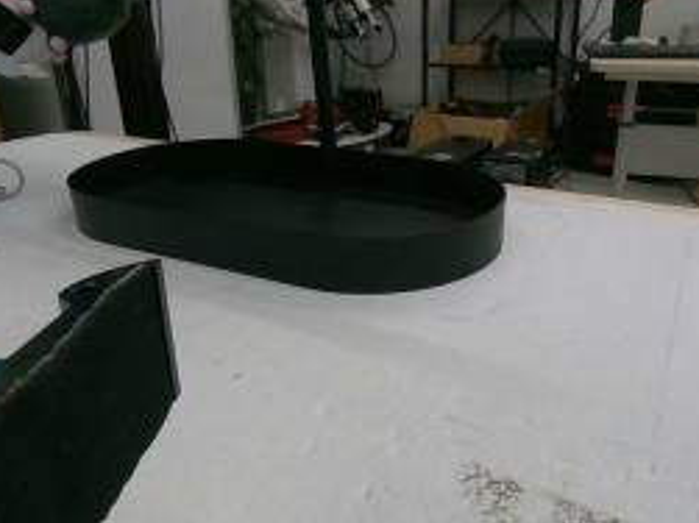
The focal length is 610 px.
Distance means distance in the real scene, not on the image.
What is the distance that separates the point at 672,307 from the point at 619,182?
1.660 m

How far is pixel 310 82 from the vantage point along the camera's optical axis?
336.9 cm

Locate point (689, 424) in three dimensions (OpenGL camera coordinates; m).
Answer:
(0.115, -0.055, -0.196)

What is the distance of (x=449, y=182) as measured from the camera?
15.95 inches

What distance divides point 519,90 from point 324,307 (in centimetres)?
315.8

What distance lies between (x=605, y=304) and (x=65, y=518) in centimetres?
25.7

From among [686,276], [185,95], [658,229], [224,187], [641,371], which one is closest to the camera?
[641,371]

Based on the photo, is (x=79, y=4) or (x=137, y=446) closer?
(x=137, y=446)

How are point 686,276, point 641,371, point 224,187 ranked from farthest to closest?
point 224,187 → point 686,276 → point 641,371

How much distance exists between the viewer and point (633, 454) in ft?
0.608

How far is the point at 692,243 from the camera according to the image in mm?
338

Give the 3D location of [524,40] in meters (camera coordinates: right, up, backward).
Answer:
(0.878, 1.105, -2.944)

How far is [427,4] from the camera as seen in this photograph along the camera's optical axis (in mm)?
3183

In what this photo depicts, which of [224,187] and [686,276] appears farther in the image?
[224,187]

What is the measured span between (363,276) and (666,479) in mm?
160

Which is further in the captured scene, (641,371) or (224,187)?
(224,187)

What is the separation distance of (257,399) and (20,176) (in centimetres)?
40.9

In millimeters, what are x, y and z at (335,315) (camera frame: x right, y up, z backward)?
(-6, -25, -280)

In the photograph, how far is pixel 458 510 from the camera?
0.170 meters

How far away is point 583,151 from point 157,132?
2.023 meters

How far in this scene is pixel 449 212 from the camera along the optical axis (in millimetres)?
397

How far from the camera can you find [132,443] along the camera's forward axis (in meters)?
0.083

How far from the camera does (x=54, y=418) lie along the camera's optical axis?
0.219ft
